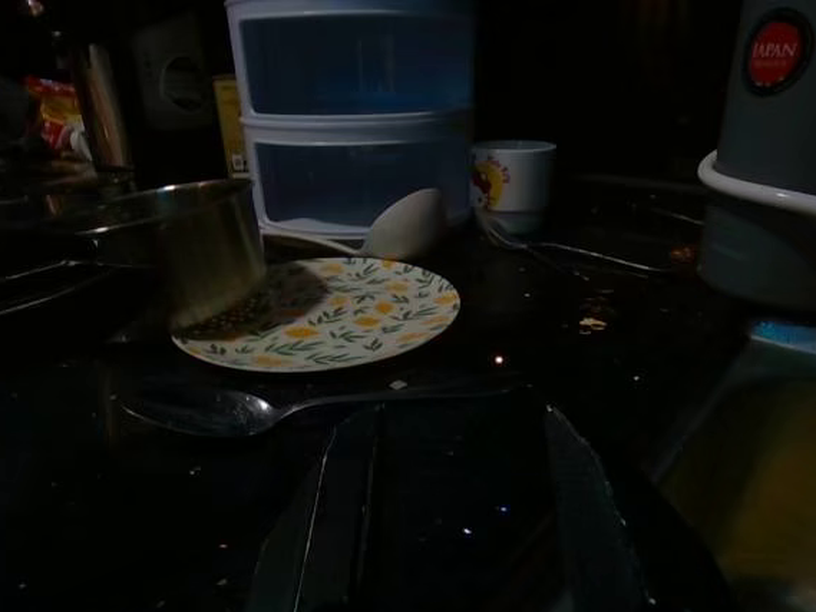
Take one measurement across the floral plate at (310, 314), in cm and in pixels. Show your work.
Physical size ~ 16.6 cm
Edge pixels: (200, 326), (459, 300)
Size in pixels = sqrt((459 - 200)**2 + (326 - 300)**2) = 260 px
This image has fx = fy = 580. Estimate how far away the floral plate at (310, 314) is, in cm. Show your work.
Distance = focal length * physical size / size in pixels = 580 * 16.6 / 260 = 37.0 cm
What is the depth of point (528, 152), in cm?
52.9
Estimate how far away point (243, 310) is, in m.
0.384
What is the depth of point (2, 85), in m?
0.883
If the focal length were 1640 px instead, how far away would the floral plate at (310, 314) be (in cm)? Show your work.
Distance = focal length * physical size / size in pixels = 1640 * 16.6 / 260 = 104.7 cm
